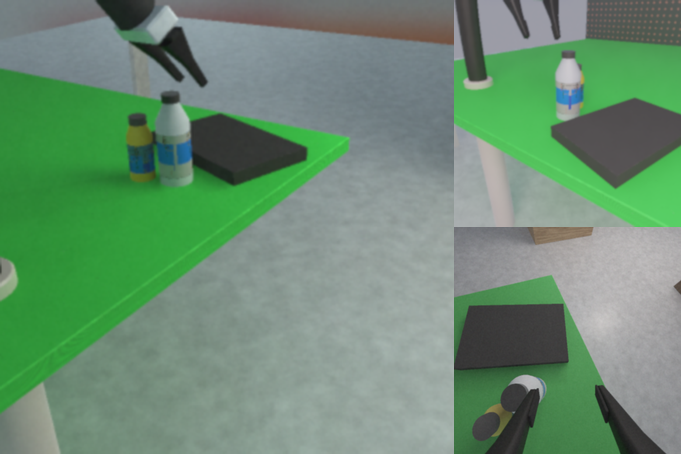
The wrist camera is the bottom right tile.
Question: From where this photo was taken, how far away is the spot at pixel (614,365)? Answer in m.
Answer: 1.042 metres.

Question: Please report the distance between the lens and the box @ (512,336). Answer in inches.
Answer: 11.4 inches.

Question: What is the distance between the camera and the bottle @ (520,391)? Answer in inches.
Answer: 5.6 inches.

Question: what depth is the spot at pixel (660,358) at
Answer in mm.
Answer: 1106 millimetres.

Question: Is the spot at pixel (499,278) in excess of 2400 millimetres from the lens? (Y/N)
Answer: N.

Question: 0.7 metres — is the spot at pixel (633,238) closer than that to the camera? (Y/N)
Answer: N.

